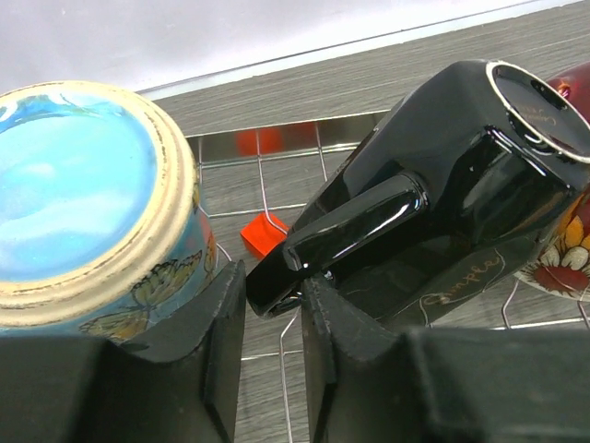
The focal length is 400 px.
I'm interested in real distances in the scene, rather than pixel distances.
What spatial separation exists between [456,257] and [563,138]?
4.5 centimetres

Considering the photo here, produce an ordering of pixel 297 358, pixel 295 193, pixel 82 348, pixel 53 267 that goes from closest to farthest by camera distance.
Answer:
pixel 82 348
pixel 53 267
pixel 297 358
pixel 295 193

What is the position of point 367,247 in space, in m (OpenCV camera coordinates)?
(0.023, 0.008, 0.127)

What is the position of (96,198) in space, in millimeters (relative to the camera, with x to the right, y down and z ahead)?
(-56, -6, 109)

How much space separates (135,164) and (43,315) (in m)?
0.047

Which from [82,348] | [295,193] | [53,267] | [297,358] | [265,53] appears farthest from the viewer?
[265,53]

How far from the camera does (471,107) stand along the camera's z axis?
113mm

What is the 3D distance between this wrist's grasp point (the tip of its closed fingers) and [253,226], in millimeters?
110

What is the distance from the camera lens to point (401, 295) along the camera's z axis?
5.37 inches

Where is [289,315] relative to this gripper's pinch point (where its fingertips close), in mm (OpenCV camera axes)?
(4, 41, 106)

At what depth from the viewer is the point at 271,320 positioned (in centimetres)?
25.4

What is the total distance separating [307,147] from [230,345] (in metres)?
0.176

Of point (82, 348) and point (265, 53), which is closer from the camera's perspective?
point (82, 348)

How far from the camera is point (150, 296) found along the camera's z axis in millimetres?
117

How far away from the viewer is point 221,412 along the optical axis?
88 mm

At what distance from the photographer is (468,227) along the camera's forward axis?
11.6cm

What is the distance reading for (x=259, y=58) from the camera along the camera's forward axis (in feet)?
1.171

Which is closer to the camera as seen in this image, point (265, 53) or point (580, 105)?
point (580, 105)

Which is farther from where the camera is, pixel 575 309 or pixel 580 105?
pixel 575 309

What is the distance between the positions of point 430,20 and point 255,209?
25.3 cm

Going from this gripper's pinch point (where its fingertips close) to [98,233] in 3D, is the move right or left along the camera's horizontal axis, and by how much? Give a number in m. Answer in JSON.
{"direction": "left", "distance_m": 0.045}

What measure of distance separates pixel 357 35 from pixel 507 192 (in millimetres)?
307

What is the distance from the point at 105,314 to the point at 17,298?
0.84 inches

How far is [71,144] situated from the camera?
4.59 inches

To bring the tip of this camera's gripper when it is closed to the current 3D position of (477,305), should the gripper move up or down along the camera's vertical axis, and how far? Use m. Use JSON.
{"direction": "down", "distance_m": 0.034}

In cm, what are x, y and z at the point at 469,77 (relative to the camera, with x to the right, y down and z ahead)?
(5.2, -4.3, 11.9)

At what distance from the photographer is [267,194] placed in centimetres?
29.5
